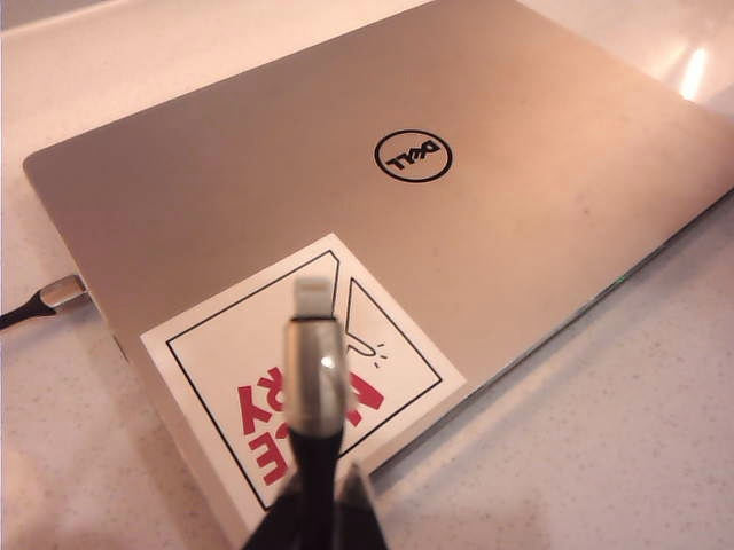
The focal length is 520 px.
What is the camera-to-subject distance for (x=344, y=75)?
1.010 ft

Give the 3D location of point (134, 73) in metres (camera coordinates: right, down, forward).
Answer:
(-0.155, -0.130, 0.335)

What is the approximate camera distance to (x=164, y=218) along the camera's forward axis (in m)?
0.237

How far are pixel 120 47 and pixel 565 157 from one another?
29.7 centimetres

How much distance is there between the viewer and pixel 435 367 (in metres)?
0.199

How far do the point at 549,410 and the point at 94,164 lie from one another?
23.8 centimetres

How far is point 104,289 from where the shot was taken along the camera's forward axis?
21.4 cm

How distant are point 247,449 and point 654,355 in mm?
172

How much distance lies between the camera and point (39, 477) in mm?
190

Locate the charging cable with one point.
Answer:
(312,441)

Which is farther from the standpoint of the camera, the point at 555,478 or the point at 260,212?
the point at 260,212

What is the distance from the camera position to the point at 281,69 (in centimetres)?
30.9

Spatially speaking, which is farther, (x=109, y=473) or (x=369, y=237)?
(x=369, y=237)

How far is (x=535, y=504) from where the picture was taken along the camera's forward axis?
187 millimetres

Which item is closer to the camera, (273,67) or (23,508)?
(23,508)

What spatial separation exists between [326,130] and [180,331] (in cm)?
13.4

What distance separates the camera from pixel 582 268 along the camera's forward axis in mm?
229

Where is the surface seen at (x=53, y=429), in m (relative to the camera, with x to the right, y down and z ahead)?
(-0.124, 0.059, 0.201)
